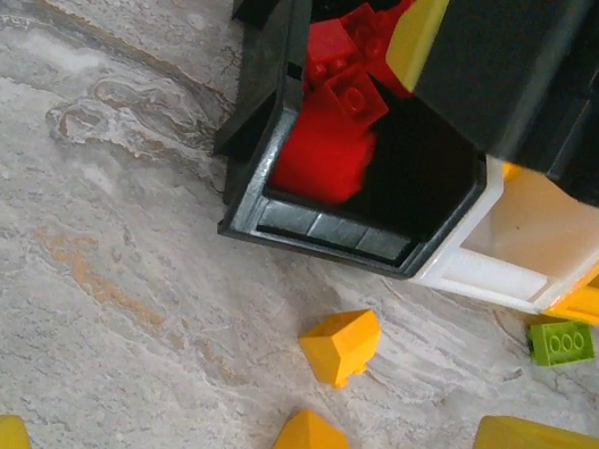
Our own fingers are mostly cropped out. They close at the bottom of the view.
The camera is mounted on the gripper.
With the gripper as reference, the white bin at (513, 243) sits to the right.
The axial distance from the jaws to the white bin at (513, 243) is 23.4 cm.
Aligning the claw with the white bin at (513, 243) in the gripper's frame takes 19.2 cm to the right and 4.8 cm down.
